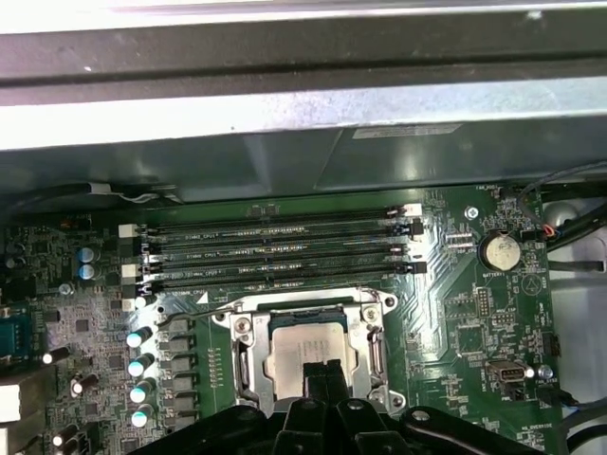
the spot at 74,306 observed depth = 20.3 cm
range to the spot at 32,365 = 19.5 cm
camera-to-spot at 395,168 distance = 16.0 cm
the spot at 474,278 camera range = 21.5 cm
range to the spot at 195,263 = 20.6 cm
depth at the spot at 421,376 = 21.1 cm
